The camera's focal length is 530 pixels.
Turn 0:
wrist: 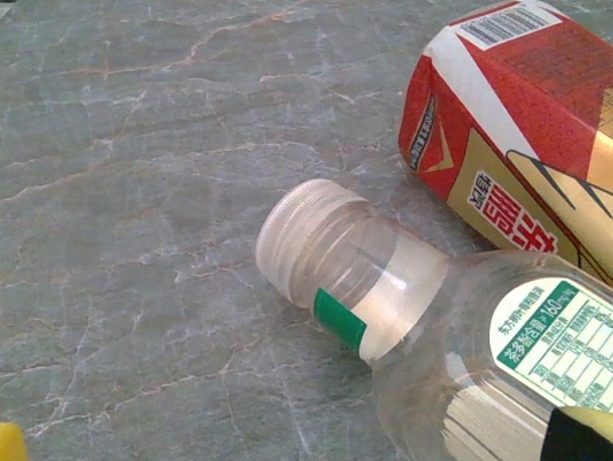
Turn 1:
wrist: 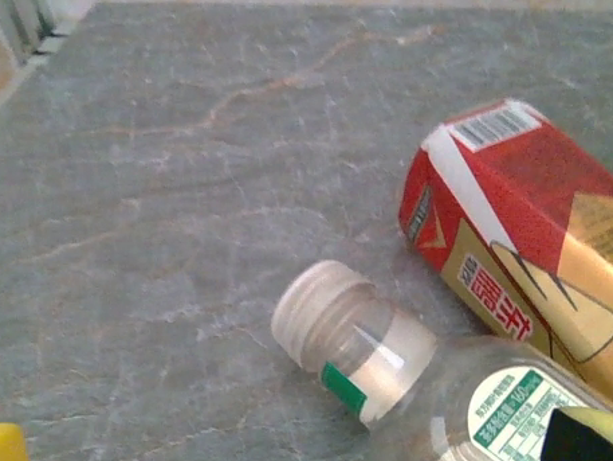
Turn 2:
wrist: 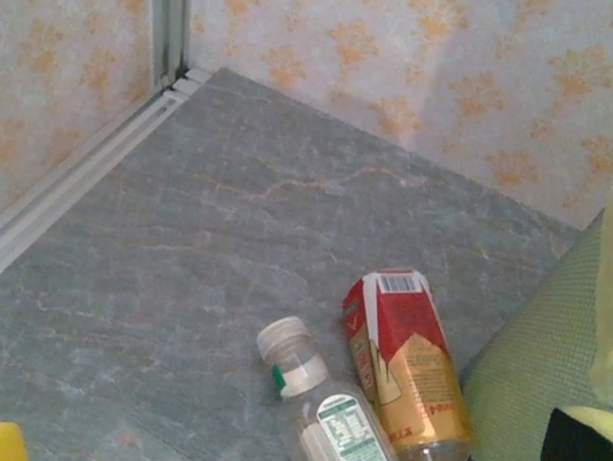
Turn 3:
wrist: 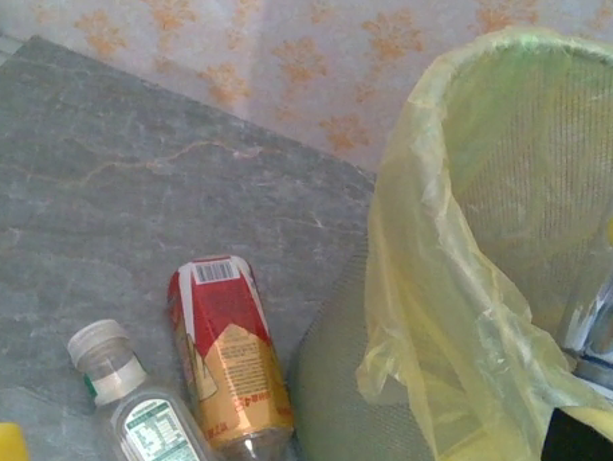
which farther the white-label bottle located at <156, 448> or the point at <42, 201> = the point at <42, 201>
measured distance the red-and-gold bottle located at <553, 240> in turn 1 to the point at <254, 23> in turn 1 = 31 centimetres
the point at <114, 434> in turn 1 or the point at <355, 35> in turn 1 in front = the point at <114, 434> in turn 1
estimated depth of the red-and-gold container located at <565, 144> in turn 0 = 16 centimetres
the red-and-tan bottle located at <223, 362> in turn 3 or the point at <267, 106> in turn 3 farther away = the point at <267, 106> in turn 3
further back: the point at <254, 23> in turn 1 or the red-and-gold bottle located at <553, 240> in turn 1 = the point at <254, 23> in turn 1
